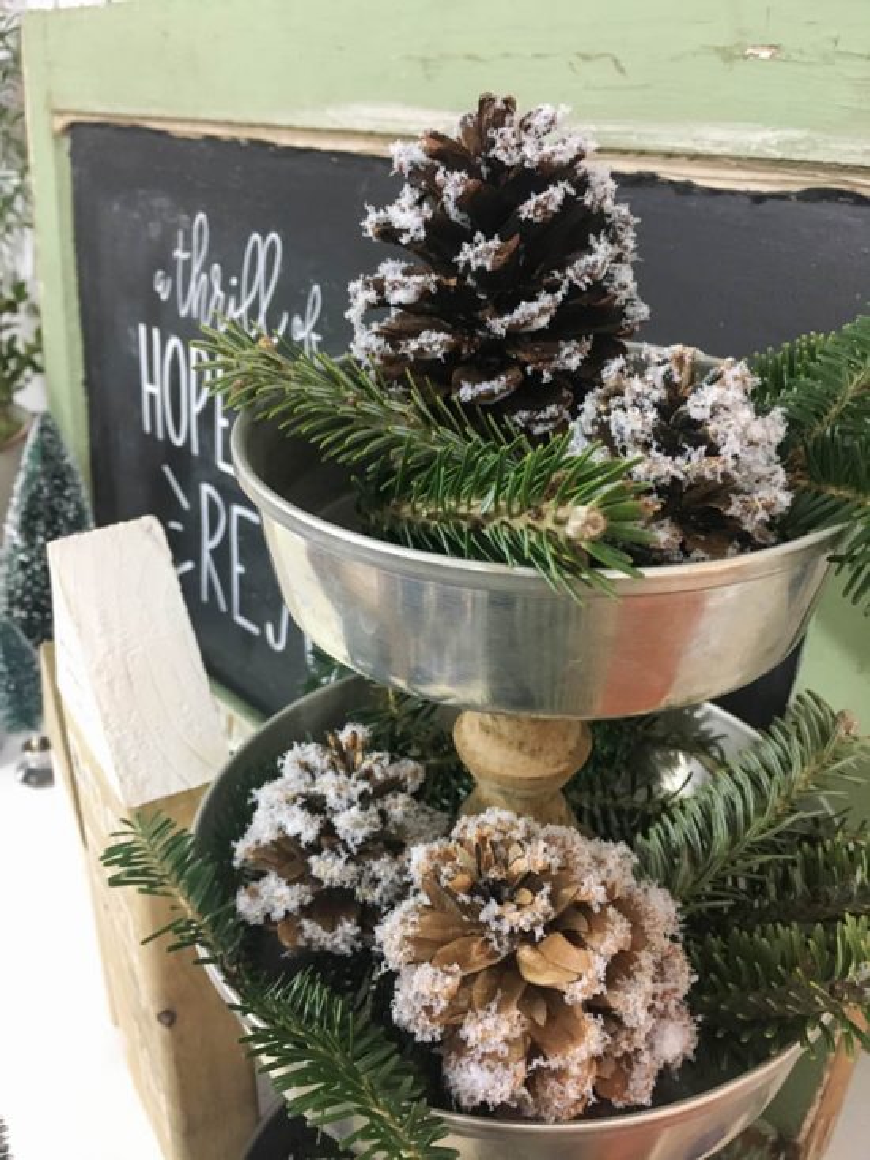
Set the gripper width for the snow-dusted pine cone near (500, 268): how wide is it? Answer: around 9.6 centimeters
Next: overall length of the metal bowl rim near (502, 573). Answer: around 17.7 centimeters
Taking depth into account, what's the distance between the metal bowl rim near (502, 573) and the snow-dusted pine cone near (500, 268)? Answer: around 12.3 centimeters
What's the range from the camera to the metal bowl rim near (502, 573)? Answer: around 45.0 centimeters
